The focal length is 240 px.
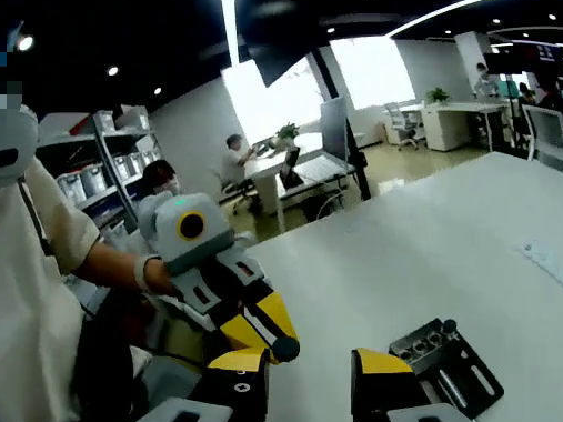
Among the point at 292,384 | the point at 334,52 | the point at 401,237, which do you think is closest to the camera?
the point at 292,384

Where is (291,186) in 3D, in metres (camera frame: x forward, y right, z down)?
(0.803, 0.034, -0.085)

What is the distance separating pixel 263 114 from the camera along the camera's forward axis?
4.149 metres

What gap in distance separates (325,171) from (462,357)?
70.1 cm

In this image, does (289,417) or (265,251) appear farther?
(265,251)

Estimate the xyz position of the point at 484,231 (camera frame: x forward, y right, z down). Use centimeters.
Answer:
(38.9, 45.9, 3.2)

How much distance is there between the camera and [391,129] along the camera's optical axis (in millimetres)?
3983

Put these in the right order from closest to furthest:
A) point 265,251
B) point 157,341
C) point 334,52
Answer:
point 265,251
point 157,341
point 334,52

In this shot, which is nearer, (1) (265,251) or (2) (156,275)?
(2) (156,275)

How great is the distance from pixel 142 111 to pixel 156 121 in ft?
5.391

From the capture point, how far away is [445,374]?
17.3cm

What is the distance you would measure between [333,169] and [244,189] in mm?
3138

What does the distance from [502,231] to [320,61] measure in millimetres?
738

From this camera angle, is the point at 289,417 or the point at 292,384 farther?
the point at 292,384

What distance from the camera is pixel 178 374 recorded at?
23.6cm

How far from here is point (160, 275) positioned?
0.821 ft

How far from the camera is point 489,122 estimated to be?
83.57 inches

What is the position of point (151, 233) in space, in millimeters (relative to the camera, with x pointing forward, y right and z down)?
(200, -124, 18)

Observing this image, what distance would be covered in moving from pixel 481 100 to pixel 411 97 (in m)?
1.624

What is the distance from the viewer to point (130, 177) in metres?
2.051

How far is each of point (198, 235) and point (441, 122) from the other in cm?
383.3

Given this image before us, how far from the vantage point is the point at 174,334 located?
152.8 centimetres

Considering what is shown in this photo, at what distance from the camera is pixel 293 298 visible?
0.456 meters
